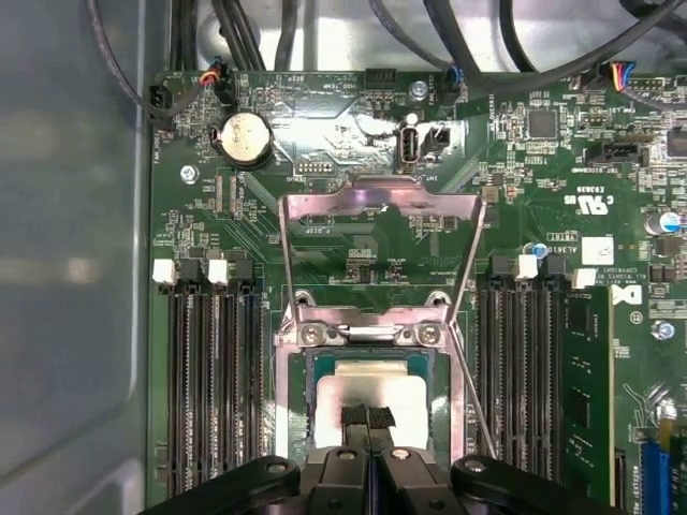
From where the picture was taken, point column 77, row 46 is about 0.132 m away.
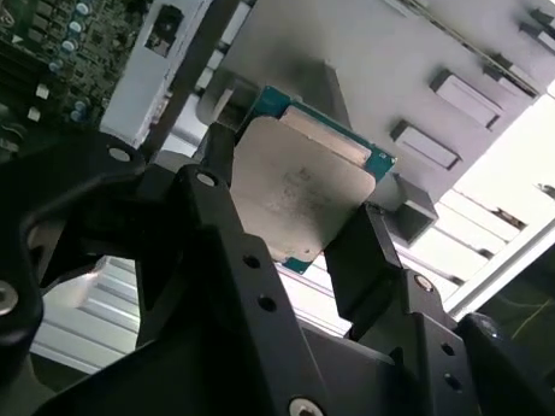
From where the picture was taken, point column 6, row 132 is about 0.340 m away.
